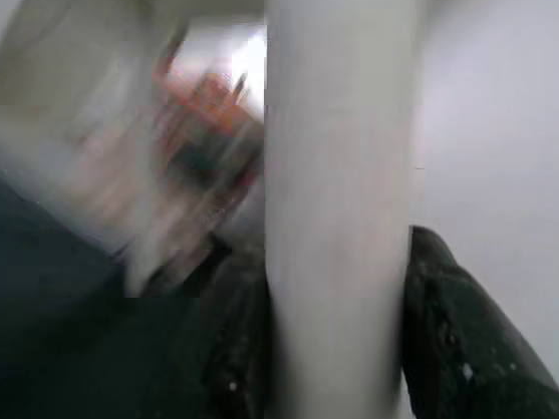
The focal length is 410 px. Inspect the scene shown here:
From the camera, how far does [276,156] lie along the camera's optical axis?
0.073 m

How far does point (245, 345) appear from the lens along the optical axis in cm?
6.3

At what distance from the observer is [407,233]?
0.240 feet

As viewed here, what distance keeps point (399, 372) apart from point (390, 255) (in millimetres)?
23

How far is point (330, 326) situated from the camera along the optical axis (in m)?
0.070

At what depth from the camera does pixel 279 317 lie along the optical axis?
0.242 ft

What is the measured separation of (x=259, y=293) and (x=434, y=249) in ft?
0.110

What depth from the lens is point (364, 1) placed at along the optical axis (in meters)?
0.065

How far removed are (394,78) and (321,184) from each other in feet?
0.071

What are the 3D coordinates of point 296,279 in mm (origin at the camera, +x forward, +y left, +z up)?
(71, -3, -12)

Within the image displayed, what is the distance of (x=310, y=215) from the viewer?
2.60 inches

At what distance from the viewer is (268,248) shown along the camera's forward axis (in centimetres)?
7.4

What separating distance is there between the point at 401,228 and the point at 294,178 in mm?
21

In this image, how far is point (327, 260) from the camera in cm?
6.9

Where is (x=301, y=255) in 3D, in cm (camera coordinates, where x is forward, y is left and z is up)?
(6.9, -0.4, -0.8)

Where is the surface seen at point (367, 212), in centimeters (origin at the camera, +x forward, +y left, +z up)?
(6.6, -1.4, 0.0)
